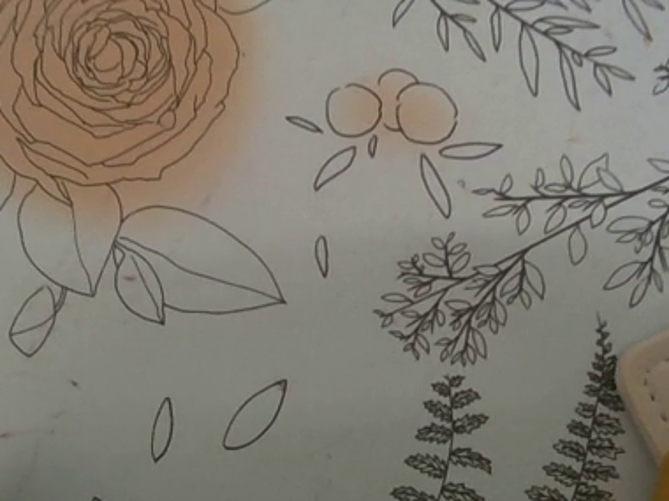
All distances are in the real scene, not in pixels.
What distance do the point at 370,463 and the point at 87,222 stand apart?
54 mm

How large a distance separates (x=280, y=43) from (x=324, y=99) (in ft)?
0.04

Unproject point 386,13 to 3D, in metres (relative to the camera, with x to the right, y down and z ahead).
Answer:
(0.008, -0.036, 0.103)

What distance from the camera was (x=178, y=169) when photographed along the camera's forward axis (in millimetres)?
101

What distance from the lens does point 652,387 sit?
0.331 ft

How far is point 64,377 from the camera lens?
0.324 feet

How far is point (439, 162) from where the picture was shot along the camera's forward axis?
0.335ft

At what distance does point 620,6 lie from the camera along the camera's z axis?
4.10 inches

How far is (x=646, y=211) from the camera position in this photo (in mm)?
103

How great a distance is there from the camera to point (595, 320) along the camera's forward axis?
102mm

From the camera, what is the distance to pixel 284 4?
0.336ft

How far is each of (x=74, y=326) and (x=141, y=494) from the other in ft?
0.09

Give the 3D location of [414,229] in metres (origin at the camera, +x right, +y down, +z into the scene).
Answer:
(0.012, -0.003, 0.101)

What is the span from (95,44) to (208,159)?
2.5cm

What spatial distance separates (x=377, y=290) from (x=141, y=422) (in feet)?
0.13

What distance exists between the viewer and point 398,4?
10.3cm

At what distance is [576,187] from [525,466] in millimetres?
41

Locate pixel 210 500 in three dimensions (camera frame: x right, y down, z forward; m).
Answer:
(-0.018, 0.035, 0.098)
